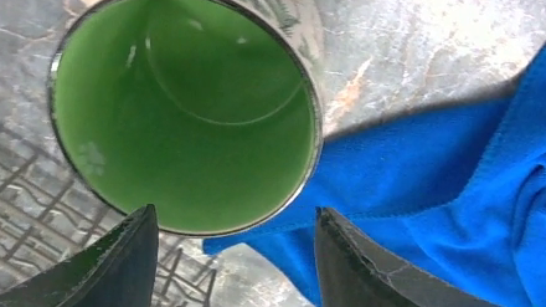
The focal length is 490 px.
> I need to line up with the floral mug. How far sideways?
Left by 3.0 cm
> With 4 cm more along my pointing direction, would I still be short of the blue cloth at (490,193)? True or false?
True
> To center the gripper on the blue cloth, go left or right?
Right
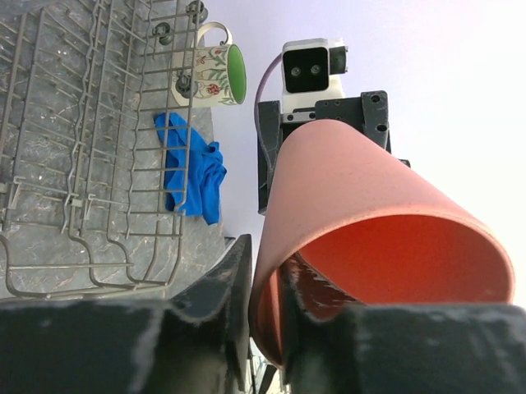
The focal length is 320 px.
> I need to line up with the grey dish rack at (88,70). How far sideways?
Left by 20.2 cm
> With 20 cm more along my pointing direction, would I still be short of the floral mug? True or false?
True
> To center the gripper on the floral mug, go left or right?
Left
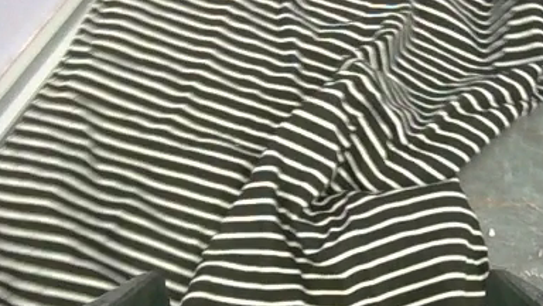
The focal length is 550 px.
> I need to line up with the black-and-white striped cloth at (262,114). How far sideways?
Left by 4.0 cm
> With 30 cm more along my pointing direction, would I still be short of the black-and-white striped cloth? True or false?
False
